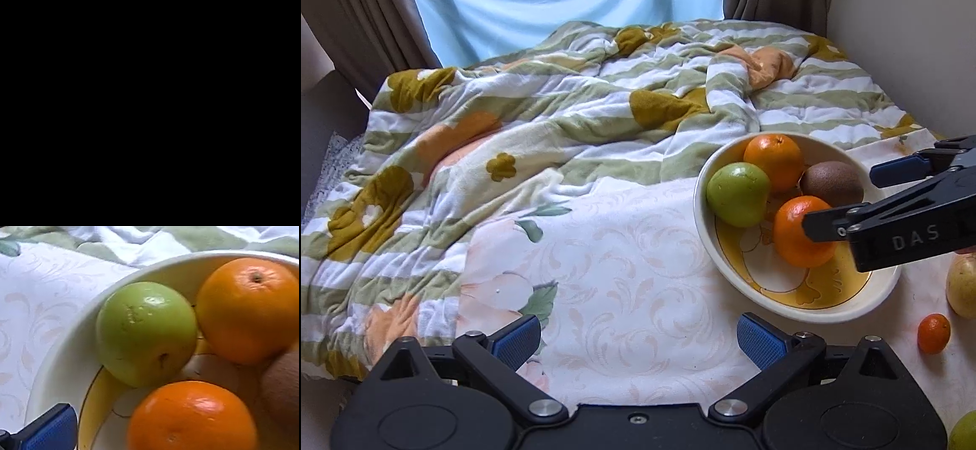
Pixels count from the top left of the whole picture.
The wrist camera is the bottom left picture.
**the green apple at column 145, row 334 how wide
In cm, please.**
About 5.2 cm across.

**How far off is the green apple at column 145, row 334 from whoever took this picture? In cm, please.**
The green apple at column 145, row 334 sits about 19.3 cm away.

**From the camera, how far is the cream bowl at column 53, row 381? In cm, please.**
Estimated at 20.5 cm.

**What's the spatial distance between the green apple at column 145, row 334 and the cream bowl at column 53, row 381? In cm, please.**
About 5.7 cm.

